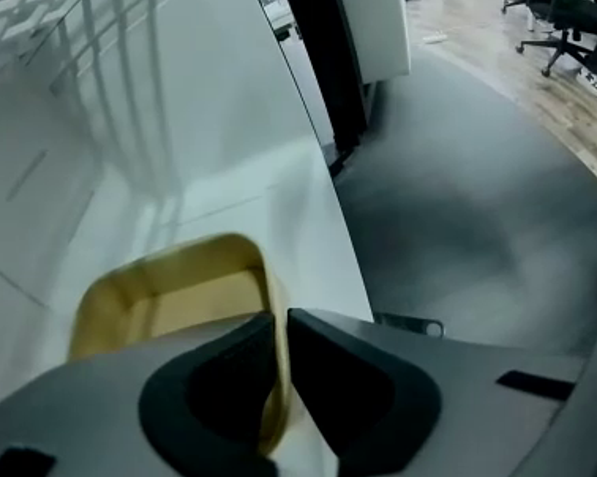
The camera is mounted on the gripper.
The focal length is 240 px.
Query: I want to know how far point (109, 210) is from the camera.
Result: 196 millimeters.
Query: How far is the yellow container at (169, 291) from where the picture was taken?
Result: 160 millimeters.
Query: What's the z-distance of point (226, 267) from the camera?
Result: 154 millimeters.
Query: From the camera's point of view, is point (125, 37) more than 60 millimeters away? (Y/N)
Result: Y.
Query: Find the depth of point (155, 264).
Result: 148 millimeters.
